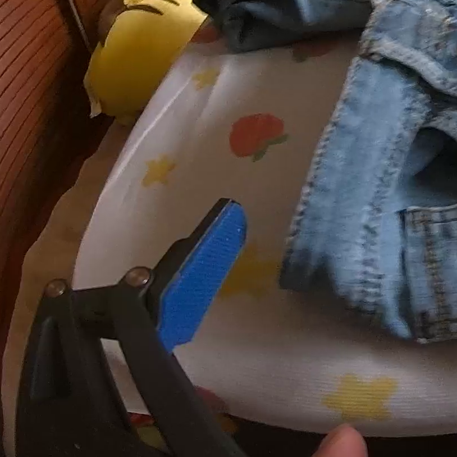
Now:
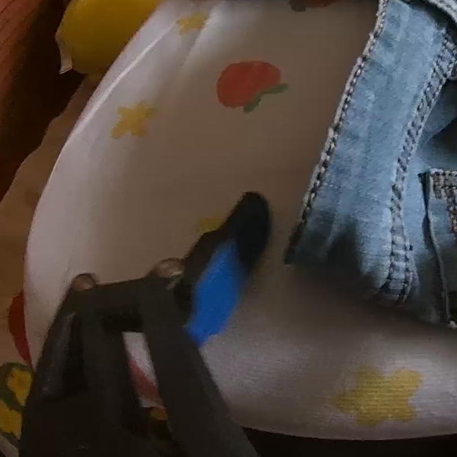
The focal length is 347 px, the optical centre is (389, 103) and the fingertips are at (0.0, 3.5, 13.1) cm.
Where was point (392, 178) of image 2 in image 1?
[362, 220]
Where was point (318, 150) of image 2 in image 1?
[295, 203]
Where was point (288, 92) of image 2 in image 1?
[289, 142]
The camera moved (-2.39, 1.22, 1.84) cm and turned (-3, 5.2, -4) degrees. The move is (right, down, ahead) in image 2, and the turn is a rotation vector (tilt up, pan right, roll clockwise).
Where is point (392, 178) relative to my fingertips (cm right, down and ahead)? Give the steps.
Match in image 1: (362, 220)
Lens distortion: small
Corrected for the turn = (362, 220) rotated by (3, -5.2, 4) degrees = (323, 198)
Disparity in x = 323 - 392 = -69 px
Pixels from centre = 323 - 389 = -66 px
Depth = (focal length * move right - pixels from centre * move ahead) / disparity = (347 * (-2.39) - (-66) * 1.84) / (-69) = (-829.33 - (-121.44)) / (-69) = -707.89 / (-69) = 10.3 cm
Right of the camera = (x - centre x) * depth / focal length = (392 - 389) * 10.3 / 347 = 0.1 cm
Down from the camera = (y - centre y) * depth / focal length = (178 - 103) * 10.3 / 347 = 2.2 cm
From the fingertips = (right, down, depth) - fingertips = (0.1, 2.2, 10.3) - (0.0, 3.5, 13.1) = (0.1, -1.3, -2.8) cm
Between the fingers? no
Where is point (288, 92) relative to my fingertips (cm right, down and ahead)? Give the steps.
Match in image 1: (289, 142)
Lens distortion: small
Corrected for the turn = (289, 142) rotated by (3, -5.2, 4) degrees = (252, 116)
Disparity in x = 252 - 288 = -36 px
Pixels from centre = 252 - 389 = -137 px
Depth = (focal length * move right - pixels from centre * move ahead) / disparity = (347 * (-2.39) - (-137) * 1.84) / (-36) = (-829.33 - (-252.08)) / (-36) = -577.25 / (-36) = 16.0 cm
Right of the camera = (x - centre x) * depth / focal length = (288 - 389) * 16.0 / 347 = -4.7 cm
Down from the camera = (y - centre y) * depth / focal length = (92 - 103) * 16.0 / 347 = -0.5 cm
From the fingertips = (right, down, depth) - fingertips = (-4.7, -0.5, 16.0) - (0.0, 3.5, 13.1) = (-4.7, -4.0, 2.9) cm
Between the fingers? no
